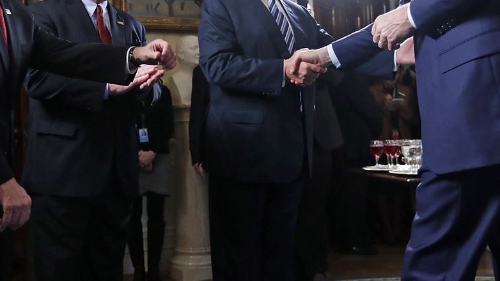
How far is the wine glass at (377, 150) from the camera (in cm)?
339.8
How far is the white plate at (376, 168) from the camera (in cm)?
328.9
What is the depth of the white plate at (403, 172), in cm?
304.3
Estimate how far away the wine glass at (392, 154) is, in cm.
341.6
